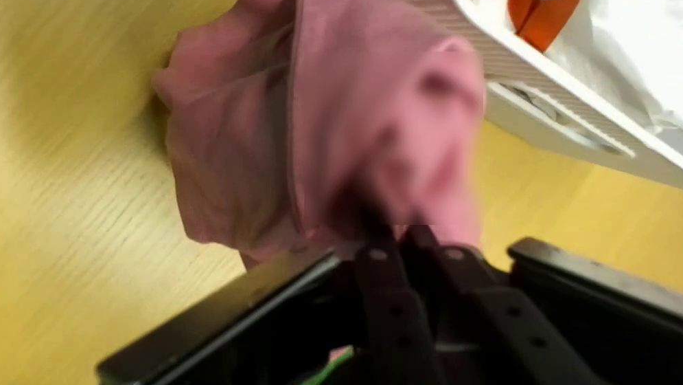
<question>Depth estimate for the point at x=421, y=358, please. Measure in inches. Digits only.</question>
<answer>3.3</answer>
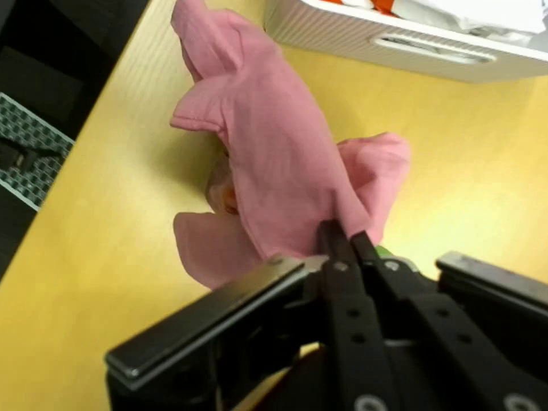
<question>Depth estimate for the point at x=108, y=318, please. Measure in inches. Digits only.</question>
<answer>18.0</answer>
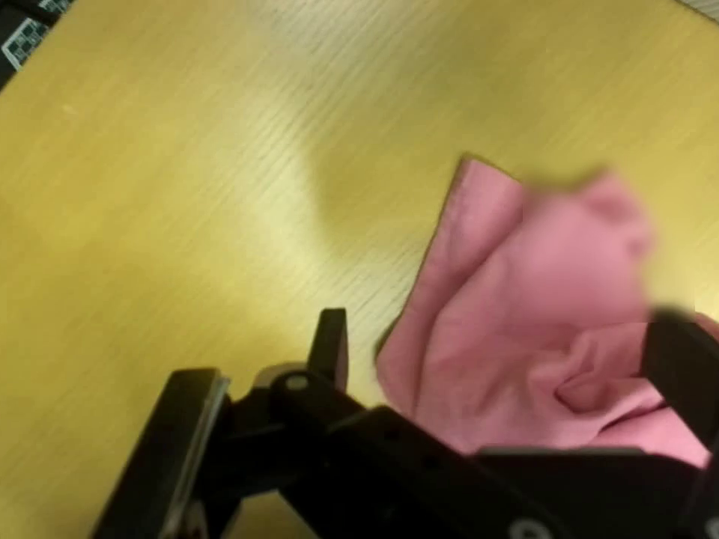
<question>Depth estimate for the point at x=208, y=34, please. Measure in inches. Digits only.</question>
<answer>12.2</answer>
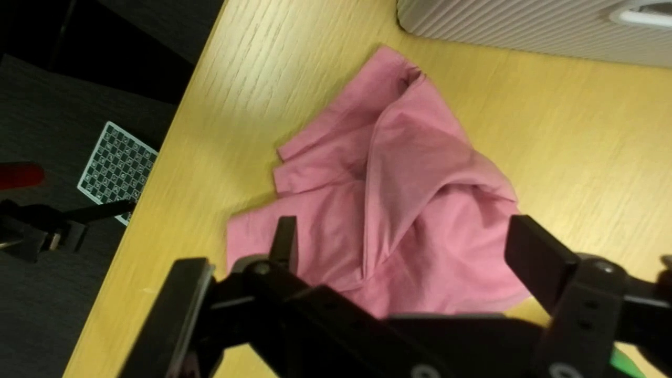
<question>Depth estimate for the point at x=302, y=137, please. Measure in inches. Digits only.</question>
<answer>10.8</answer>
